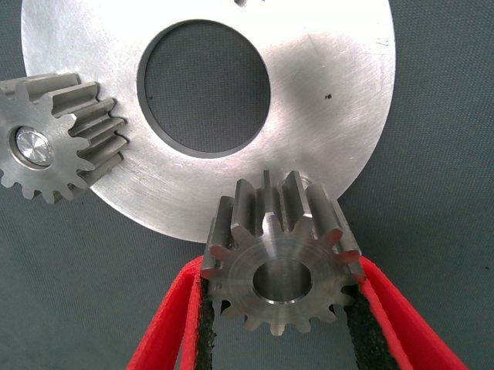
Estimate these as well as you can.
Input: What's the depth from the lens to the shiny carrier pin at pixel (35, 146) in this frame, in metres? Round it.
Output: 0.10 metres
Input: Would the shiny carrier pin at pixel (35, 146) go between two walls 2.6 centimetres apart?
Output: yep
